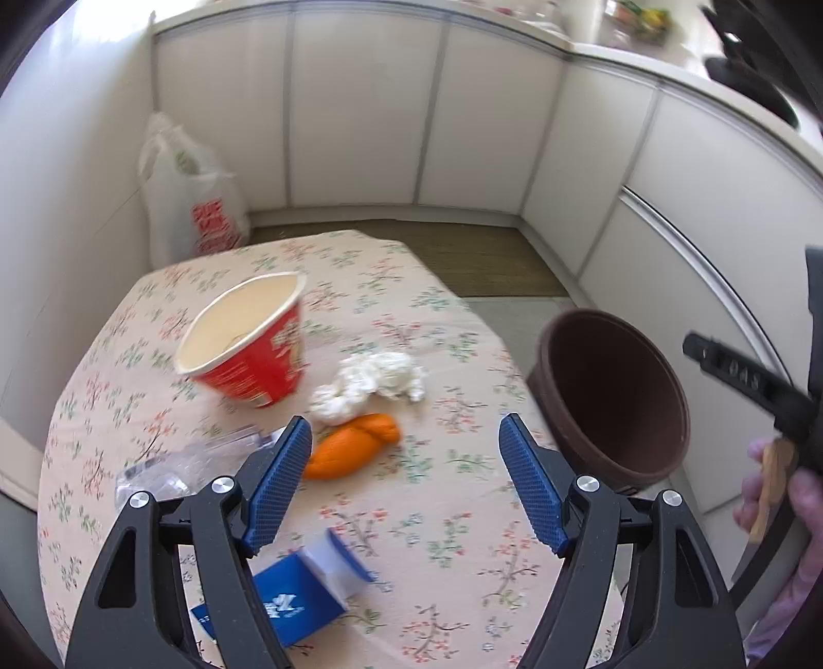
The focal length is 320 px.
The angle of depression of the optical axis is 47°.
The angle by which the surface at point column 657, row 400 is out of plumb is 5°.
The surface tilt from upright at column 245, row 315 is 62°.
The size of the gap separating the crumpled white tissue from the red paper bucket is 3 cm.
